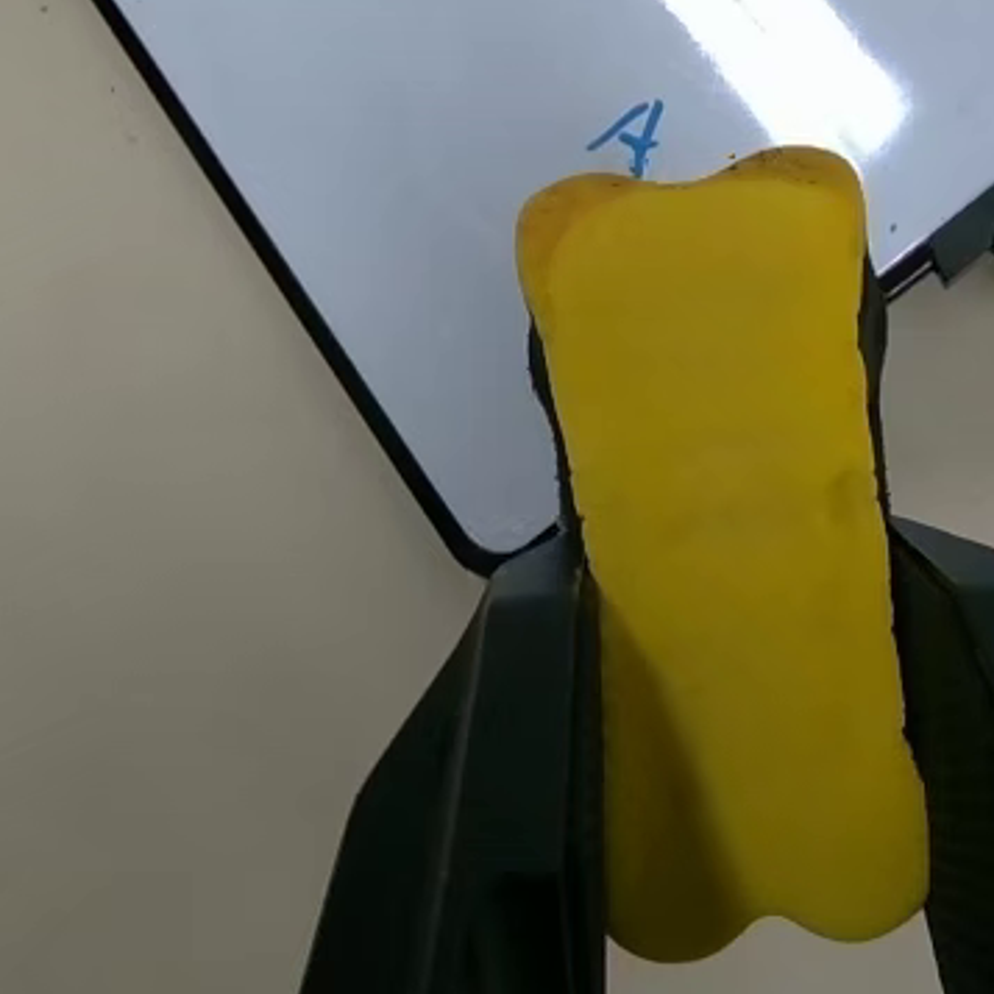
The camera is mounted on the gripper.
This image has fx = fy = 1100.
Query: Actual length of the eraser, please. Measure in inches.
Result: 2.3
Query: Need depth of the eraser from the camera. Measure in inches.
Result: 3.3
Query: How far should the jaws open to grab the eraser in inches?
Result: 0.9
